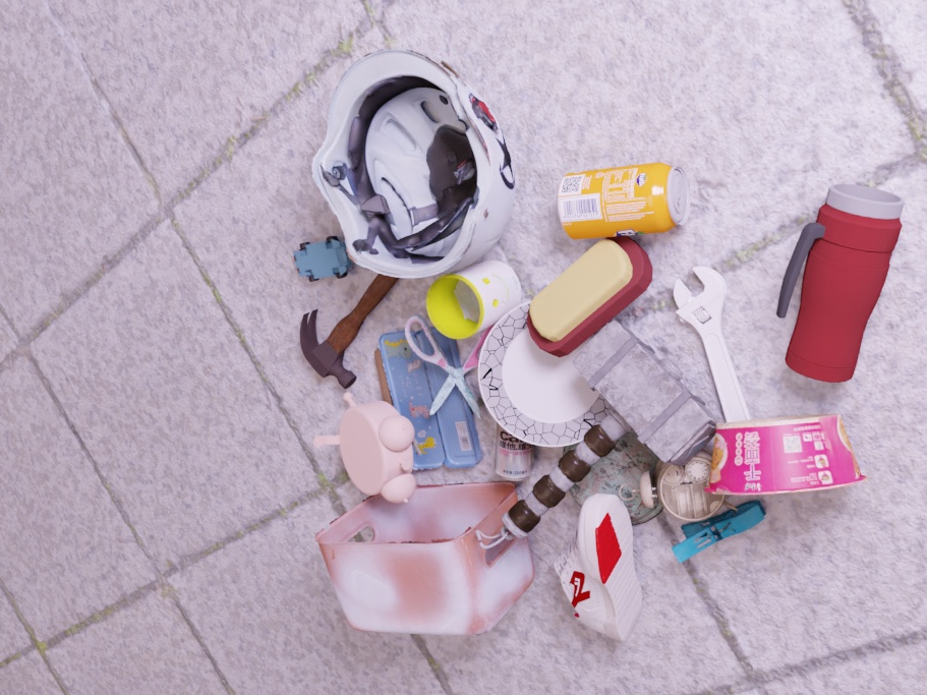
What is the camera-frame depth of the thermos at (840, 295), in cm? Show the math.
Edge pixels: (865, 186), (801, 374)
Physical span across the line of sight: about 21.2 cm
Span in pixels = sqrt((865 - 801)^2 + (374 - 186)^2) = 199 px
Focal length: about 930 px
Distance = focal length * physical span / span in pixels = 930 * 21.2 / 199 = 99.1 cm
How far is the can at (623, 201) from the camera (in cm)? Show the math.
Edge pixels: (557, 205), (690, 193)
Physical span across the line of sight: about 15.4 cm
Span in pixels = sqrt((690 - 557)^2 + (205 - 193)^2) = 134 px
Distance = focal length * physical span / span in pixels = 930 * 15.4 / 134 = 106.9 cm
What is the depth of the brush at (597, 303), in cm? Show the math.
Edge pixels: (533, 342), (641, 247)
Physical span across the line of sight: about 17.2 cm
Span in pixels = sqrt((641 - 533)^2 + (342 - 247)^2) = 144 px
Distance = focal length * physical span / span in pixels = 930 * 17.2 / 144 = 111.1 cm
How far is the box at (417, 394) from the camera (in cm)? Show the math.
Edge pixels: (401, 329), (436, 467)
Physical span across the line of sight: about 20.3 cm
Span in pixels = sqrt((436 - 401)^2 + (467 - 329)^2) = 142 px
Distance = focal length * physical span / span in pixels = 930 * 20.3 / 142 = 133.0 cm
